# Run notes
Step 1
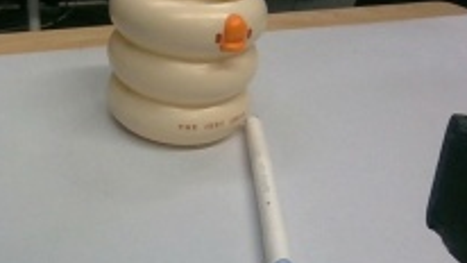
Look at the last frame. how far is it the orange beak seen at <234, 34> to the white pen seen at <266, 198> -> 9.7 cm
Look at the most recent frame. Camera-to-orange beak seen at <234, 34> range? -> 29.2 cm
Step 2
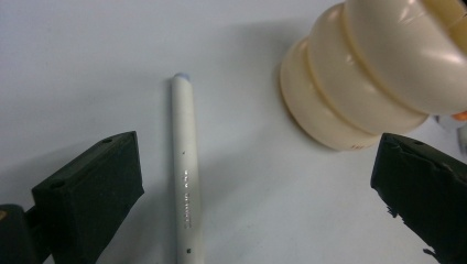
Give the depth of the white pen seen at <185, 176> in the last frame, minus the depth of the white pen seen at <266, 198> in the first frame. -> -16.8 cm
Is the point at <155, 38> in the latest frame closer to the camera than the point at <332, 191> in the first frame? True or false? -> true
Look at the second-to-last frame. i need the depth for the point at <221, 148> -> 34.3 cm
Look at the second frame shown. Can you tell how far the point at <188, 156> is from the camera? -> 13.1 cm
